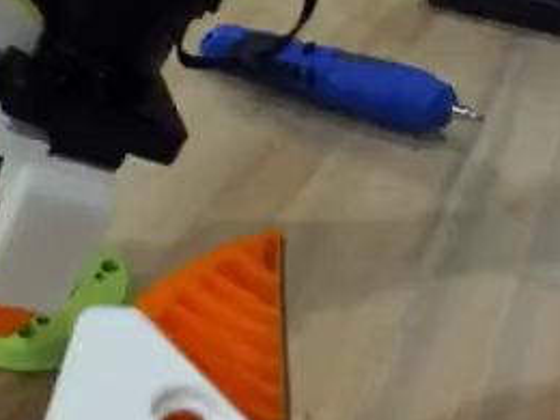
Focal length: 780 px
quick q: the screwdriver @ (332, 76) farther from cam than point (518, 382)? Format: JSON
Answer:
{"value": true}
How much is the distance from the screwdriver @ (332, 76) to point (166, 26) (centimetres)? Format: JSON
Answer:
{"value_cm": 32.3}
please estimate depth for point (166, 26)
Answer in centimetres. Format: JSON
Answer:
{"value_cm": 27.8}
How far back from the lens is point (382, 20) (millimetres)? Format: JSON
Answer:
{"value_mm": 776}
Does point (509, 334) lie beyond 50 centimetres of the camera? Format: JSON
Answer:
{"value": false}
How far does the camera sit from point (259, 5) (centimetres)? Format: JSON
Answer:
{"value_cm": 78.4}
